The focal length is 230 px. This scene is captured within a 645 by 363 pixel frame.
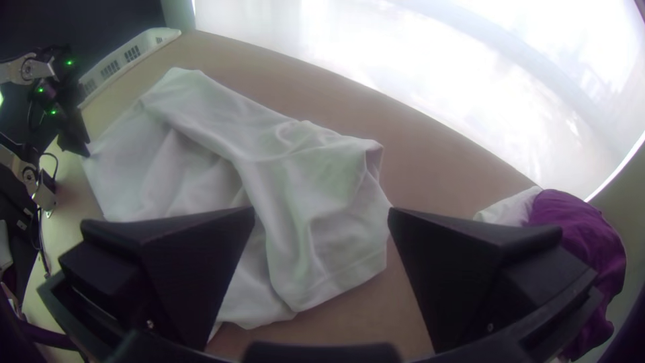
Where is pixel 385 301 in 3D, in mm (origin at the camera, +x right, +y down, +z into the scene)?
(72, 170, 221)

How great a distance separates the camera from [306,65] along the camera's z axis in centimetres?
49.8

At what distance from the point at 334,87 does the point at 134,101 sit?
482mm

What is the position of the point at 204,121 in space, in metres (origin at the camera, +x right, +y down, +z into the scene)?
(-0.211, -0.059, 0.370)

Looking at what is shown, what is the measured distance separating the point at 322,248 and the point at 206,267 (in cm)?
20.1

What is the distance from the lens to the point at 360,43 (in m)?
0.630

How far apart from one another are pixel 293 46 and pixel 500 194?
78.0 cm

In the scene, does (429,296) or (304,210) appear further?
(304,210)

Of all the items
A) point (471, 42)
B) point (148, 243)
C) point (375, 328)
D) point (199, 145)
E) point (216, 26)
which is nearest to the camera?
point (148, 243)

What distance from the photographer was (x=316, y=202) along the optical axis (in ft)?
0.800

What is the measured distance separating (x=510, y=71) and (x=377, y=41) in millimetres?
382

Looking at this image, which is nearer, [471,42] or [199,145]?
[199,145]

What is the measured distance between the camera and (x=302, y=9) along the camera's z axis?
64.6 cm

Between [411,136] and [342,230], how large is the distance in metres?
0.211

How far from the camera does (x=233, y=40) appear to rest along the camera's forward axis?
22.85 inches

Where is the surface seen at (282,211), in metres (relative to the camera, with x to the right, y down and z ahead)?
(-0.044, 0.063, 0.245)

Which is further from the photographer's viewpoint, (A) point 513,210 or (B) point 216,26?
(B) point 216,26

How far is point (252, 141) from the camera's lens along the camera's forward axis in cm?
34.3

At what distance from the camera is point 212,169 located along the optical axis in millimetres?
291

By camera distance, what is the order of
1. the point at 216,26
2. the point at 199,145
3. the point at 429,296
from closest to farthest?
the point at 429,296 < the point at 199,145 < the point at 216,26

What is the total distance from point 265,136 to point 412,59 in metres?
0.473

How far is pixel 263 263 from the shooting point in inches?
9.55

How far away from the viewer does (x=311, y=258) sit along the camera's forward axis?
21.2cm
